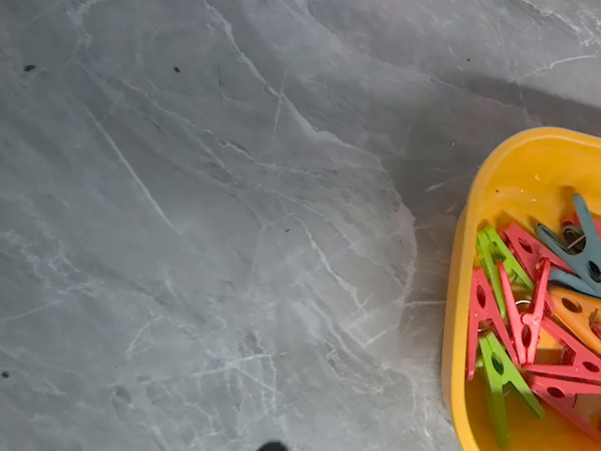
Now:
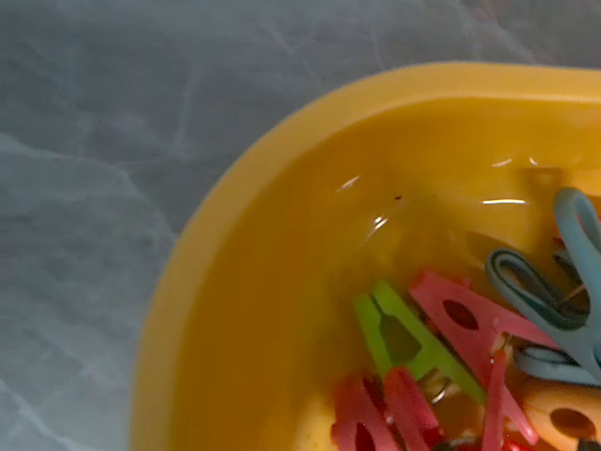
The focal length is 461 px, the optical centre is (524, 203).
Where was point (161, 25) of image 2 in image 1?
[401, 99]
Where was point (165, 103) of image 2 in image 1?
[399, 132]
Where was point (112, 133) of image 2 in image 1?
[376, 141]
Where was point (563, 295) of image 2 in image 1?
[568, 246]
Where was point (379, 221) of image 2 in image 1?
[488, 200]
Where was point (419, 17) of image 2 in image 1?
[508, 114]
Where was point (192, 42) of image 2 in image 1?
[413, 108]
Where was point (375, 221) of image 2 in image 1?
[487, 199]
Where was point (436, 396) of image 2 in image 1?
[510, 282]
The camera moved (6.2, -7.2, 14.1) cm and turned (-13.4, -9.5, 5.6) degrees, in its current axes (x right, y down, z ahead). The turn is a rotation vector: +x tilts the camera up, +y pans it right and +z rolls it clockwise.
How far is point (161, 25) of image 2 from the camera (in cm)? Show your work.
Match in image 1: (401, 99)
Lens distortion: small, but non-square pixels can throw off triangulation
Depth by eye ≈ 12.6 cm
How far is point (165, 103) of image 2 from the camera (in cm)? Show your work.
Match in image 1: (399, 132)
Lens distortion: small
Without the rotation = (399, 132) rotated by (13.4, 9.5, -5.6) degrees = (461, 29)
Shift in x = 461 - 165 = 296 px
Pixels from centre = 461 - 524 = -63 px
Depth = (focal length × move right - pixels from centre × move ahead) / shift = (461 × 6.2 - (-63) × 14.1) / 296 = (2858.2 - (-888.3)) / 296 = 3746.5 / 296 = 12.7 cm
